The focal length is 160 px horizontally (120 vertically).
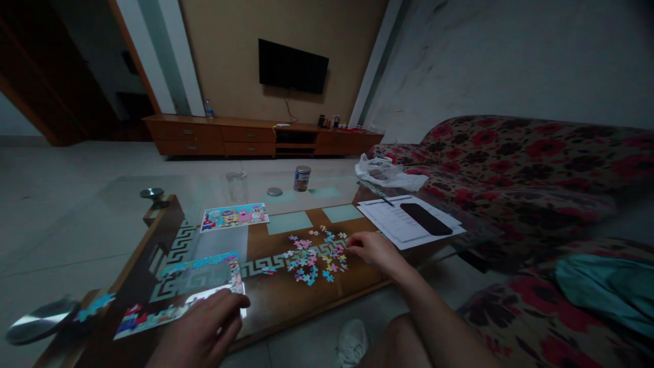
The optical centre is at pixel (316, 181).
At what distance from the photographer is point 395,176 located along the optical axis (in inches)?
28.94

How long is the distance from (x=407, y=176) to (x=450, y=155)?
2.955 ft

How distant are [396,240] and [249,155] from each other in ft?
5.440

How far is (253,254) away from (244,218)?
0.341m

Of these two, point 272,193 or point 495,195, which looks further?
point 495,195

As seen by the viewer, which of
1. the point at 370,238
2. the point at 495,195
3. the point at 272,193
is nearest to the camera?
the point at 370,238

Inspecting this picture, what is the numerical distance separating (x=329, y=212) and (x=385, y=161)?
41.4 centimetres

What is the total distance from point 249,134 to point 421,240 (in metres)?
1.652

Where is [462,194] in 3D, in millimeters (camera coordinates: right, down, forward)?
(781, 91, 854)

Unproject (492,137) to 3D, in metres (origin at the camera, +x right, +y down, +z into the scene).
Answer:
(1.222, -0.411, 1.107)

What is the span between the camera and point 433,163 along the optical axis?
130.2 cm

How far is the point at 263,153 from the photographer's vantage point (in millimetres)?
1704

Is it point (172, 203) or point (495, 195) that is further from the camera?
point (495, 195)

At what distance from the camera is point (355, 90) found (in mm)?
2010

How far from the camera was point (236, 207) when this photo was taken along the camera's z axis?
467mm

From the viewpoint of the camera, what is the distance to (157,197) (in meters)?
0.514

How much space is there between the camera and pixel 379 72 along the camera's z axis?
1.847 m

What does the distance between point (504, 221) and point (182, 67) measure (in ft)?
8.049

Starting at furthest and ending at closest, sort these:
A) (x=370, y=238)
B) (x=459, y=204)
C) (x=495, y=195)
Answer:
(x=459, y=204) > (x=495, y=195) > (x=370, y=238)

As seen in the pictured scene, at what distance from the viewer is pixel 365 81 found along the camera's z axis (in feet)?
6.310

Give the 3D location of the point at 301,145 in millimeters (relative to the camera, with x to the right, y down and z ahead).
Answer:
(-167, -544, 1824)

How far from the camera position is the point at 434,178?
3.234 ft
